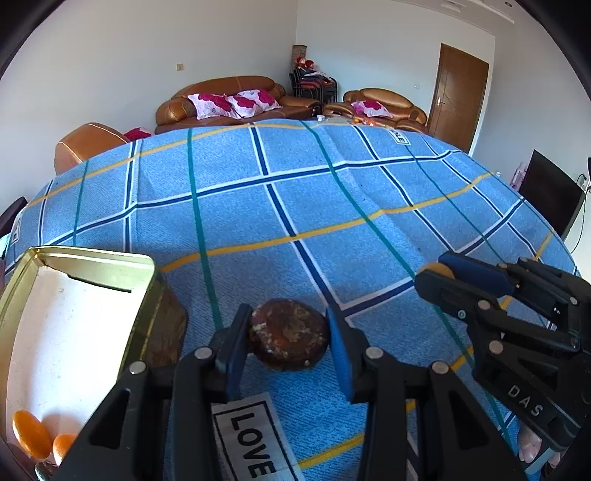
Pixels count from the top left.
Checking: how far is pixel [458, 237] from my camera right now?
20.7 centimeters
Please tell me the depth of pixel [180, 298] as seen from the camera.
14.7 centimeters
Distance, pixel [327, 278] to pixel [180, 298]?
10.9 centimeters
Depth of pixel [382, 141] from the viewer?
28.2 centimeters
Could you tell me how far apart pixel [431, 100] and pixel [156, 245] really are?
420.5 centimeters
